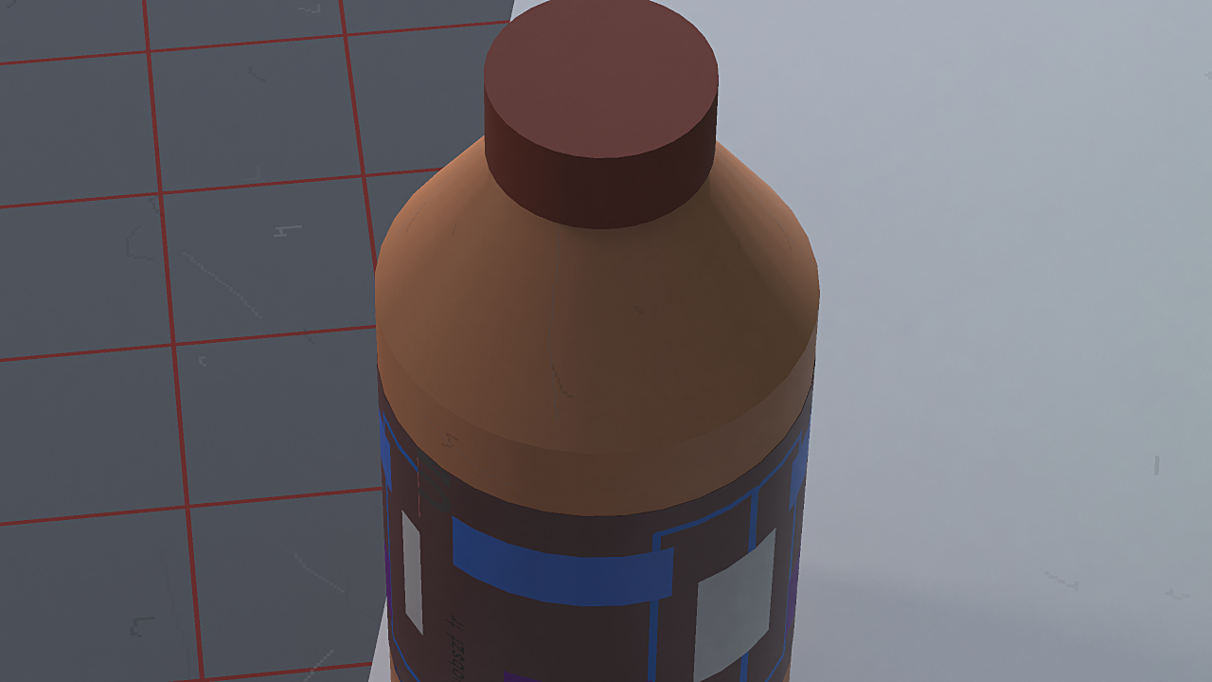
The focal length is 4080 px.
point (577,185) observed depth: 20.3 in
the bottle located at (595,375) depth: 20.8 in
estimated depth of point (809,426): 22.2 in
distance camera to point (626,681): 22.3 in
